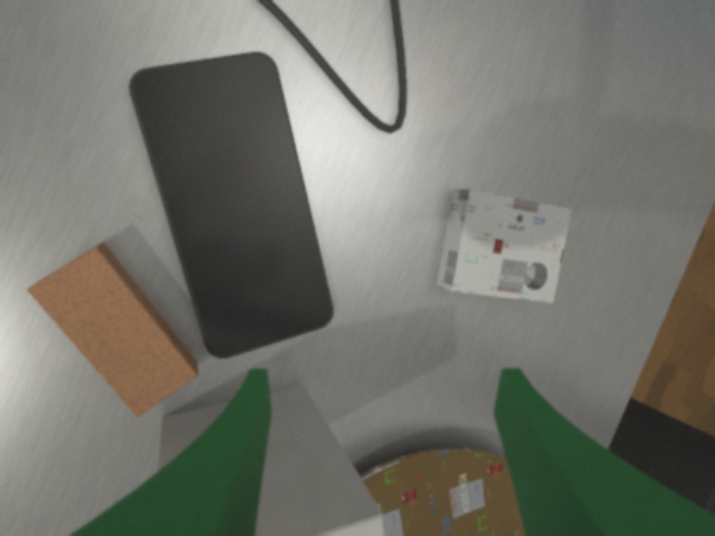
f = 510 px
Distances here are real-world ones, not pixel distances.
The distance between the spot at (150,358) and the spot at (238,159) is 4.5 inches.
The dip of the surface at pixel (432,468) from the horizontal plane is 15°.
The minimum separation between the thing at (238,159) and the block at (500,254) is 2.9 inches.
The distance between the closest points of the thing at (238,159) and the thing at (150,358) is 0.3 inches.
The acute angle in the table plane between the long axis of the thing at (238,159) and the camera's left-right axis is 77°.
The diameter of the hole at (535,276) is 0.7 inches.
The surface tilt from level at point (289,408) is 90°.
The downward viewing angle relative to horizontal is 69°.
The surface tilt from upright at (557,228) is 90°.
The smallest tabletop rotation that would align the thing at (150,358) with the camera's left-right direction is 58°.
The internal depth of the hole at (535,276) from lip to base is 0.5 inches.
